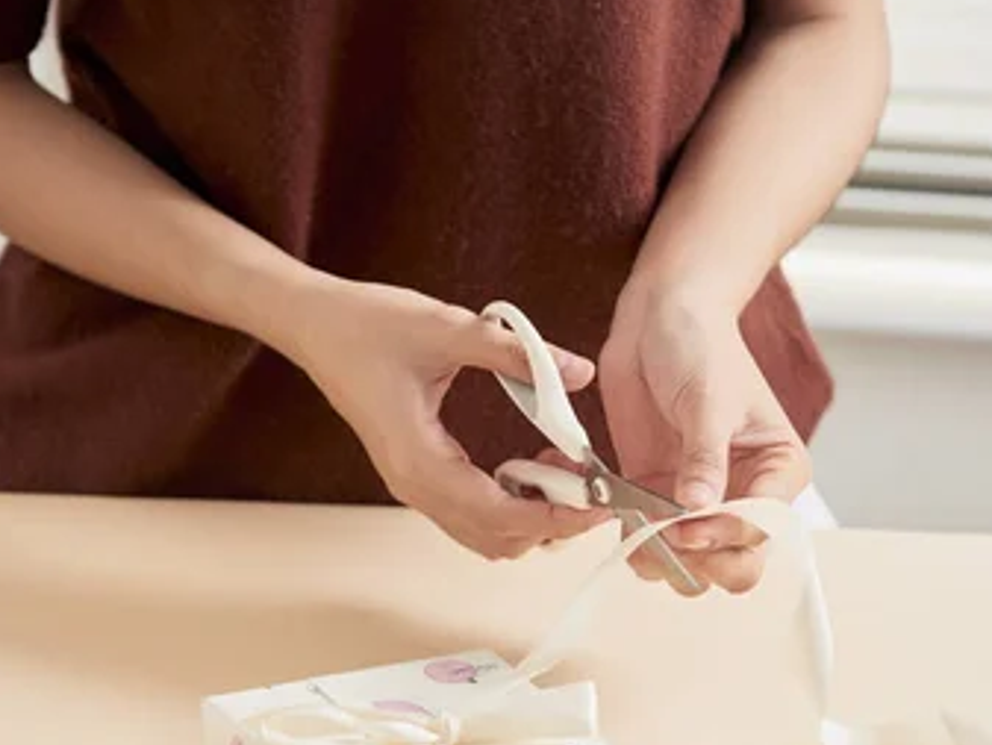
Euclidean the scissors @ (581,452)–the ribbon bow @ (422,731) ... 0.17 m
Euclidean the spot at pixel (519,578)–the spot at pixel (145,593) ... 0.17 m
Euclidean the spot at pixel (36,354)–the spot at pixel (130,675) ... 0.39 m
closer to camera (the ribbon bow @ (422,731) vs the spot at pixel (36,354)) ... the ribbon bow @ (422,731)
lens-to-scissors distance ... 1.64 m
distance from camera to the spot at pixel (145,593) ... 1.75 m
